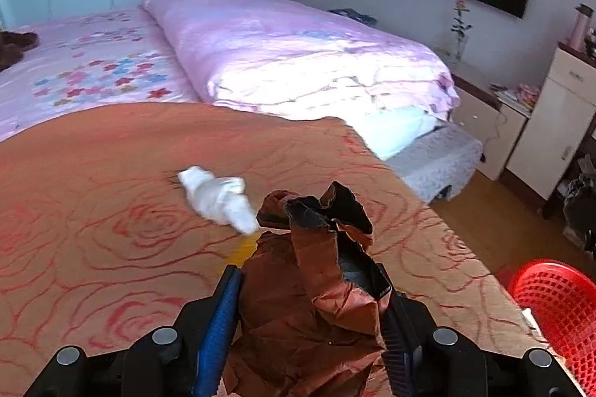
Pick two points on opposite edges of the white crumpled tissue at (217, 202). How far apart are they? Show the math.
Physical size ~ 3.7 cm
Endpoints: (210, 220), (228, 177)
Size in pixels = sqrt((228 - 210)**2 + (220 - 177)**2) = 47 px
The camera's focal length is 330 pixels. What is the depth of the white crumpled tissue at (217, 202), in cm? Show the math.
Depth = focal length * physical size / size in pixels = 330 * 3.7 / 47 = 26.0 cm
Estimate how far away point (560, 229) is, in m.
1.279
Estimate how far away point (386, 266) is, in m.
0.251
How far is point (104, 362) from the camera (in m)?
0.067
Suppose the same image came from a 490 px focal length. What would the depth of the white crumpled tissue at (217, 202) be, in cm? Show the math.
Depth = focal length * physical size / size in pixels = 490 * 3.7 / 47 = 38.6 cm
